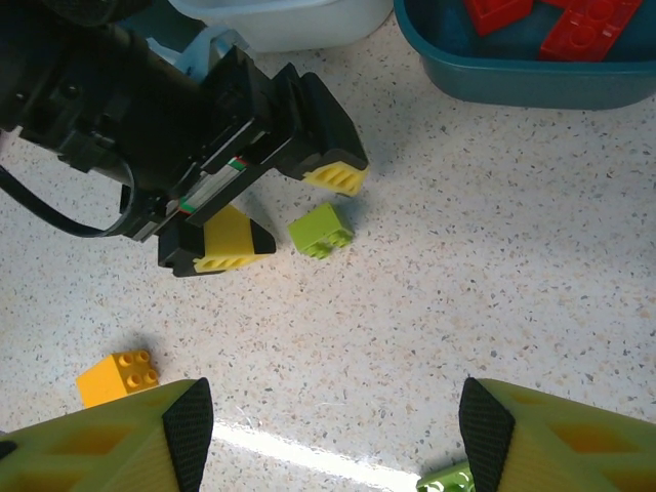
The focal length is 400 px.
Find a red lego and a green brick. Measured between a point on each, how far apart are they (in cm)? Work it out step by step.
Red lego: at (590, 25), depth ~ 21.8 cm
Green brick: at (320, 231), depth ~ 24.4 cm
Offset across the image ~ 18.7 cm
Depth offset = 24.4 - 21.8 = 2.6 cm
Total distance = sqrt(offset across the image**2 + depth offset**2) = sqrt(18.7**2 + 2.6**2) = 18.9 cm
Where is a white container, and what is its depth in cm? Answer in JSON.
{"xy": [270, 25], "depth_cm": 25.2}
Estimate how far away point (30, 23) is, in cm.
12.7
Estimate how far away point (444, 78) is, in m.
0.229
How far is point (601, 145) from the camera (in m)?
0.231
